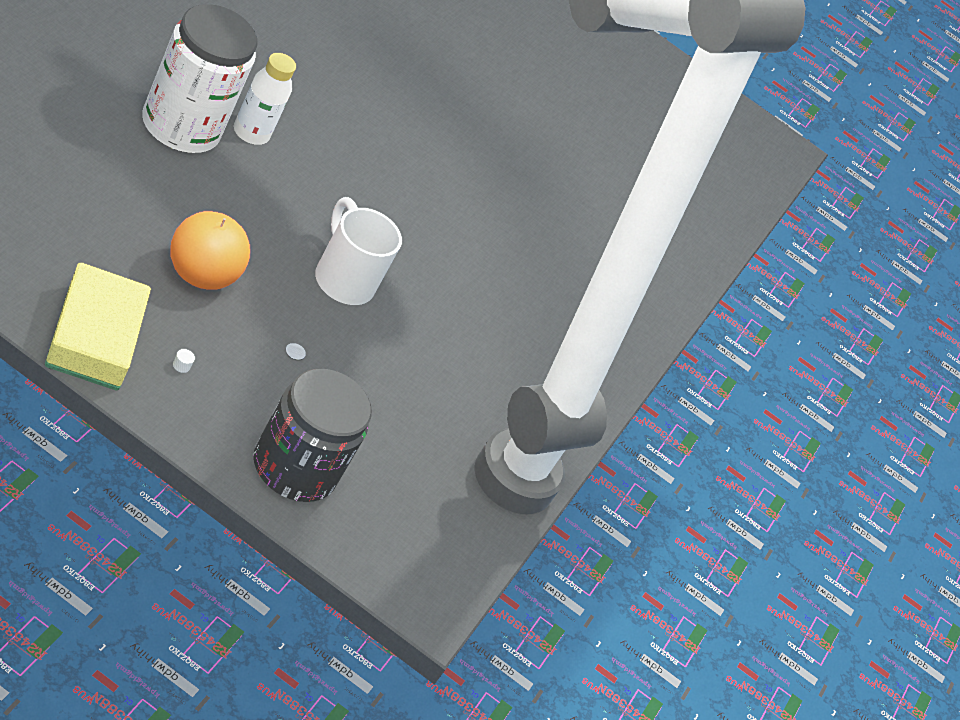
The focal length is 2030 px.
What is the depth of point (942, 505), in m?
3.745
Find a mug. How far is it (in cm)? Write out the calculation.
Position in the image: (357, 253)
Opposite edges: (332, 297), (375, 211)
Span in pixels = √((375 − 332)² + (297 − 211)²) = 96 px
Physical span ≈ 10.1 cm
Distance = focal length × physical span / span in pixels = 2030 × 10.1 / 96 = 213.6 cm
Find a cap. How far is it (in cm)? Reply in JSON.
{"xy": [183, 361], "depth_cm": 195.9}
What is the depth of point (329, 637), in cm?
298.7
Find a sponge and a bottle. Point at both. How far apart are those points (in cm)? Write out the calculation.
Sponge: at (98, 327), depth ≈ 191.4 cm
Bottle: at (265, 100), depth ≈ 218.1 cm
Difference in the image plane ≈ 28.0 cm
Depth difference = 218.1 − 191.4 = 26.7 cm
Distance = √(difference in the image plane² + depth difference²) = √(28.0² + 26.7²) = 38.7 cm
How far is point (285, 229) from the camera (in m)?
2.158
